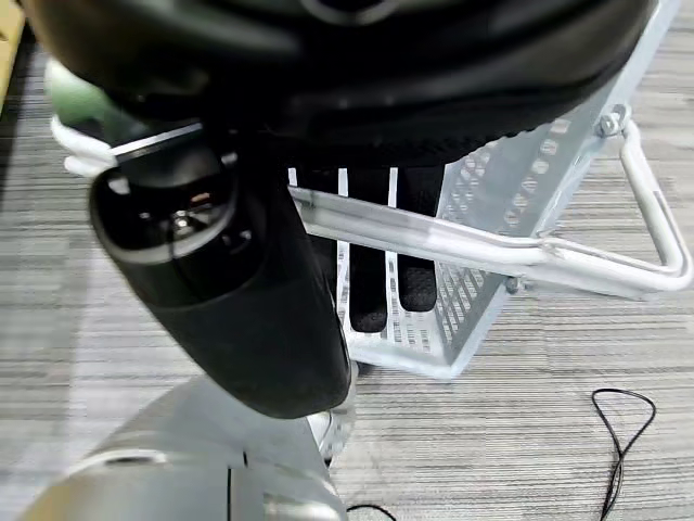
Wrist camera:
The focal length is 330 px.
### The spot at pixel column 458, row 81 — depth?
That's 0.047 m.

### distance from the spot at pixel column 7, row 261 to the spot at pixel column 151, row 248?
About 0.951 m.

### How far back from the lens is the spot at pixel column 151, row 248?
The depth is 0.051 m.

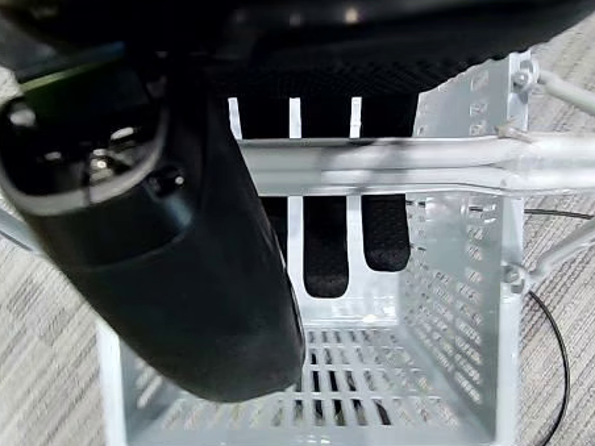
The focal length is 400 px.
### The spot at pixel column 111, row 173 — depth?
That's 0.050 m.

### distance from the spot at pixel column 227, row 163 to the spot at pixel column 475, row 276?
About 0.274 m.

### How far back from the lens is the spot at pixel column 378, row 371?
The depth is 0.356 m.

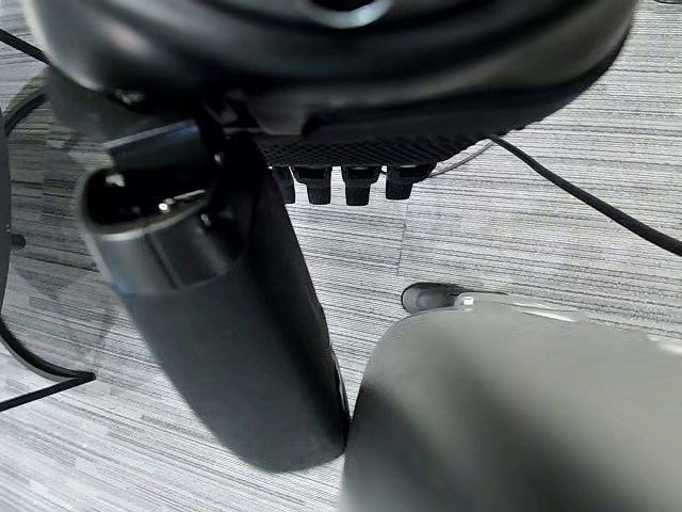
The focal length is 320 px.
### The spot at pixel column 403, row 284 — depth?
That's 0.613 m.

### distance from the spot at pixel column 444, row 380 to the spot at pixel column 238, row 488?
About 0.800 m.

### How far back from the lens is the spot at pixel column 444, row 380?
The depth is 0.090 m.

